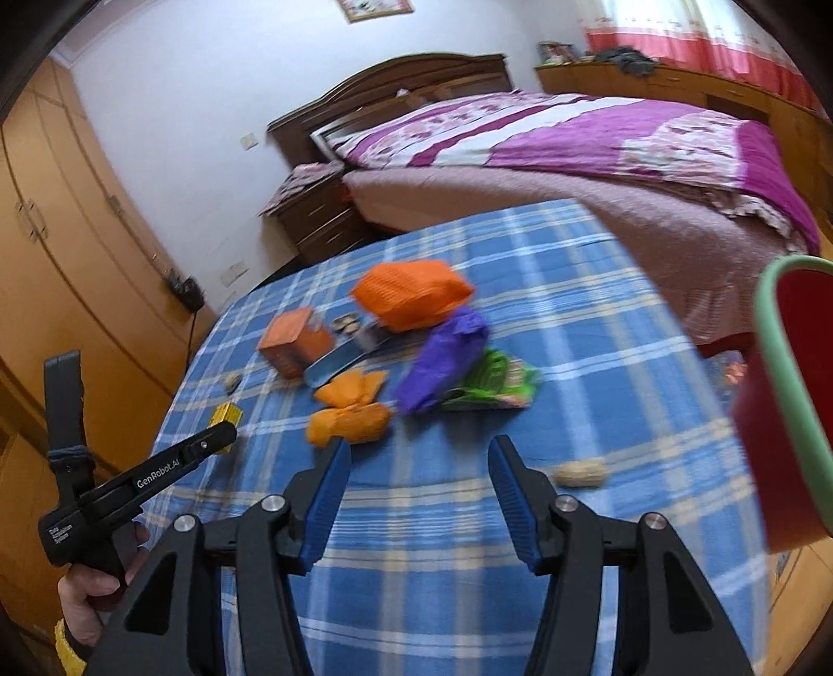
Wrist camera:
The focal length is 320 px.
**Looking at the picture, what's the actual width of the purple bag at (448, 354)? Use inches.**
1.3 in

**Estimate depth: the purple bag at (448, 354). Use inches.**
7.5 in

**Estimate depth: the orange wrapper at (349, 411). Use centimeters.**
19.7 cm

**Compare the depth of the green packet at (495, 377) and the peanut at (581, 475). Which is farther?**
The green packet

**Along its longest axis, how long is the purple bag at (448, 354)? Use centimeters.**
7.5 cm

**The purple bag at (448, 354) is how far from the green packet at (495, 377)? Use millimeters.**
33 mm

